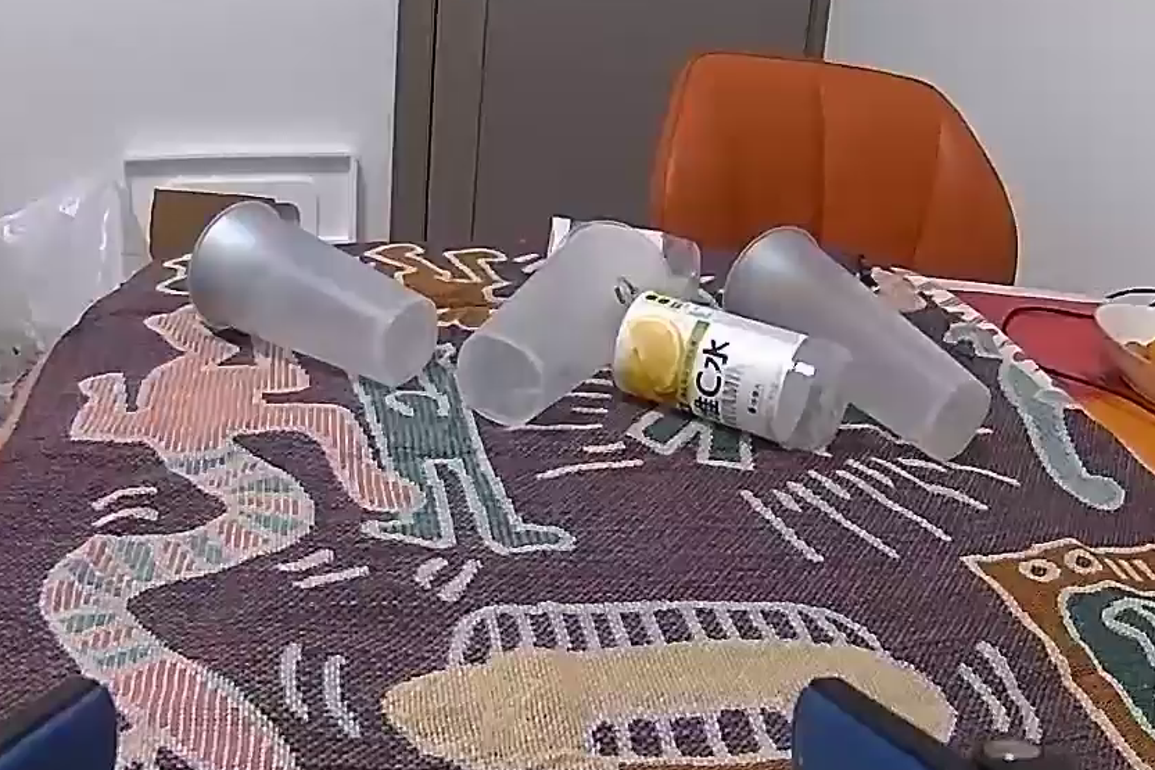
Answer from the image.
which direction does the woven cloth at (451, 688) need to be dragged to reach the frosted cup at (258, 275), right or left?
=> Left.
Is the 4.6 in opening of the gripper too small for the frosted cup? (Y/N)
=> N.
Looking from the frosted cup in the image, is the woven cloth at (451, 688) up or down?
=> Down.
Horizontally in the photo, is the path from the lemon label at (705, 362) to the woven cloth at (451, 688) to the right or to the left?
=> Left.
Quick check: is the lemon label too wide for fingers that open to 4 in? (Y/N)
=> N.
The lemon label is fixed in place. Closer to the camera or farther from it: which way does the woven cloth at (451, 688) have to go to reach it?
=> Farther.
